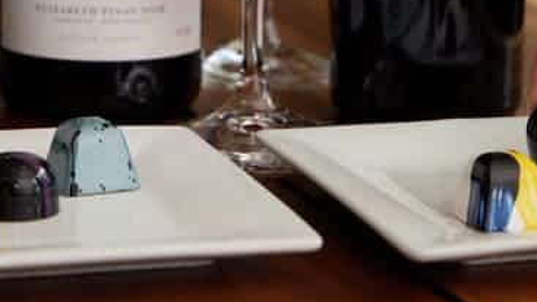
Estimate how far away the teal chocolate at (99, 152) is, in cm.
75.2
